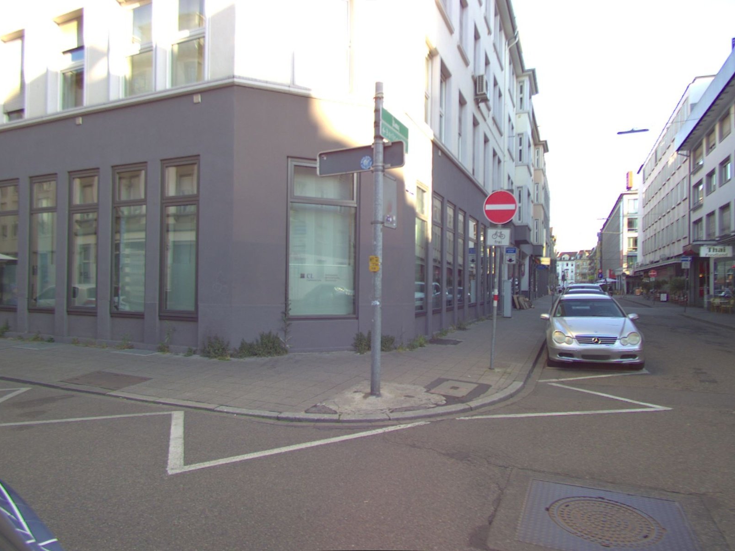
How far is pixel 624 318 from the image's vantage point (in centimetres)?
896

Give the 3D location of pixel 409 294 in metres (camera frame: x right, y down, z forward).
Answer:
(0.93, 0.40, 10.22)

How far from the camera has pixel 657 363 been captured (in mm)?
9262

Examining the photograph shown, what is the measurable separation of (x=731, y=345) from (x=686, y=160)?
31.1 metres

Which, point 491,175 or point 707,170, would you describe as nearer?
point 491,175

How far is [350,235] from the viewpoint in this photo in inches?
393

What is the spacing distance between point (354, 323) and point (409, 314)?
1.38 m

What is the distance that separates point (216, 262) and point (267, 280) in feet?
3.32

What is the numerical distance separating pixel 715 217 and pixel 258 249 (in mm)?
32827

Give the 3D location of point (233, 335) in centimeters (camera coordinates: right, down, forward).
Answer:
(-252, 109, 863)

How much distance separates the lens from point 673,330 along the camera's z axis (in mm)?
17279

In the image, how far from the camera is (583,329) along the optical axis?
8.58m

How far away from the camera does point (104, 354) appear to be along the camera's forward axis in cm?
916

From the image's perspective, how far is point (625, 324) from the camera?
8589mm

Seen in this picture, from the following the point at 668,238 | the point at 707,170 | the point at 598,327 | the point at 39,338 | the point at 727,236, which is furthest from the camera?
the point at 668,238

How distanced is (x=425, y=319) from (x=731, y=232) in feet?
81.3

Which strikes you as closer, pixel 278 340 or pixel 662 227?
pixel 278 340

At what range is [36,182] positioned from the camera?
11.2 metres

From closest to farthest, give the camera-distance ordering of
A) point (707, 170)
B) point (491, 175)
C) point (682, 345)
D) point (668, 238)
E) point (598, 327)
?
point (598, 327), point (682, 345), point (491, 175), point (707, 170), point (668, 238)

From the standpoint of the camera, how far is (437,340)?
39.1 ft

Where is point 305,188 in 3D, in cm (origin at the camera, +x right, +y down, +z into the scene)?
(-129, -176, 953)

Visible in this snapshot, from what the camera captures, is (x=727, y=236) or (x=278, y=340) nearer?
(x=278, y=340)

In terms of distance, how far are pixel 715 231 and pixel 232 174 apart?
33.0 m
